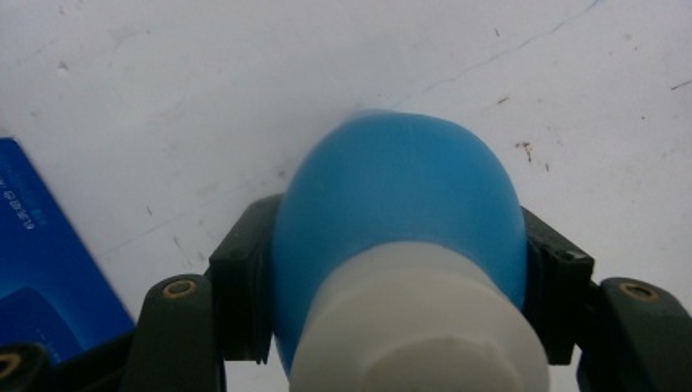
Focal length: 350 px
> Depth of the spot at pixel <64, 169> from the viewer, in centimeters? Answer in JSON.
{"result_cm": 22.9}
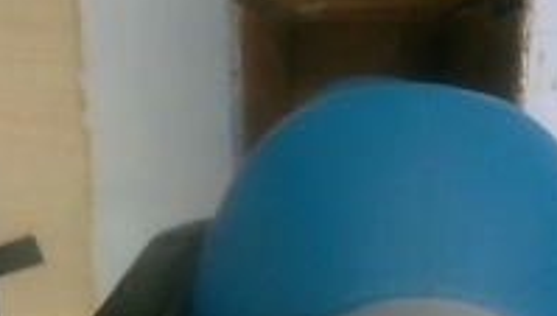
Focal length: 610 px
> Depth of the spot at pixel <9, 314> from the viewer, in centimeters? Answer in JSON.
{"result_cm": 42.5}
